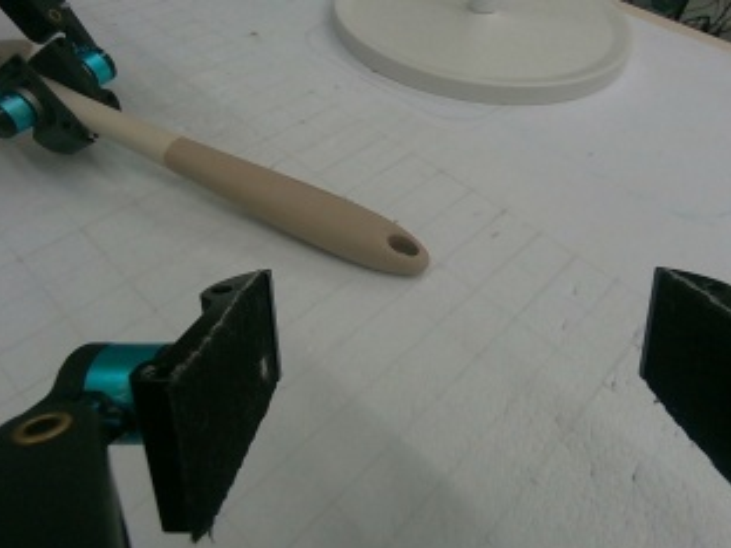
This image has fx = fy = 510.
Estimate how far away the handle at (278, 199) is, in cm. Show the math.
True size ~ 16.7 cm
Endpoints: (69, 106), (425, 264)
Size in the image = sqrt((425 - 69)**2 + (264 - 106)**2) = 389 px
Distance = focal length * true size / size in the image = 510 * 16.7 / 389 = 21.9 cm
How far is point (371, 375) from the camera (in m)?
0.178
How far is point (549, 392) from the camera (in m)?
0.179
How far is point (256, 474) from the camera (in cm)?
15.4
